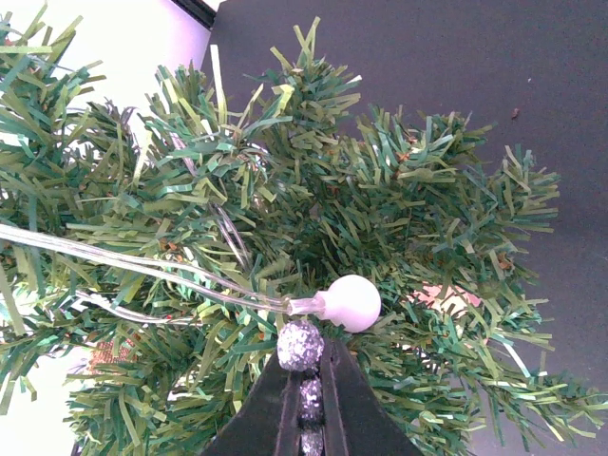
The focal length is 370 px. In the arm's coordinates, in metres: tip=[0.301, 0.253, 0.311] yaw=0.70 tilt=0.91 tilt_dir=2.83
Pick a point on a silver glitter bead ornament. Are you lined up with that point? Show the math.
Silver glitter bead ornament: at (300, 344)
Going straight down, the gripper lands at: (413, 350)
Gap right in the image ≈ 0.013 m (as if seen from straight overhead; perspective puts the point's pixel left of the landing spot)
Gap up in the image ≈ 0.005 m
Image right, in the arm's axes = (cos(yaw), sin(yaw)) = (cos(0.70), sin(0.70)) = (0.765, 0.644)
Image up, in the arm's axes = (-sin(yaw), cos(yaw)) = (-0.644, 0.765)
Move = gap right × image right + gap up × image up = 0.013 × (0.765, 0.644) + 0.005 × (-0.644, 0.765) = (0.007, 0.012) m
Target = tip + move = (0.301, 0.253) + (0.007, 0.012) = (0.308, 0.265) m
Distance to move = √(0.007² + 0.012²) = 0.014 m
Lined up (within 0.02 m)? 0.014 < 0.02, so yes
